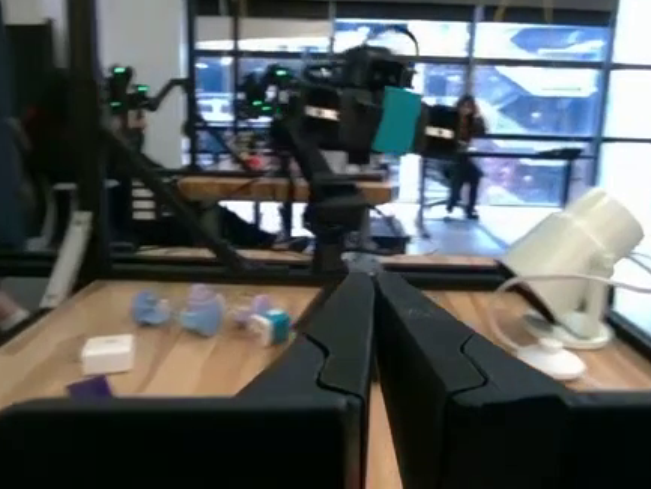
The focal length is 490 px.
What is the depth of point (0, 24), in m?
3.220
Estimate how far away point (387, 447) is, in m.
0.394
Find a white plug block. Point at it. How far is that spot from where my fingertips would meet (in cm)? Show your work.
Where the fingertips would meet: at (381, 295), depth ≈ 10.9 cm
White plug block: at (107, 355), depth ≈ 48.4 cm
Forward = object depth - fingertip depth = 48.4 - 10.9 = 37.5 cm
Right of the fingertips ≈ -23.7 cm
Down from the fingertips ≈ 12.5 cm
Total distance = √(forward² + right² + down²) = √(37.5² + (-23.7)² + 12.5²) = 46.1 cm
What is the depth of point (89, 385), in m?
0.439
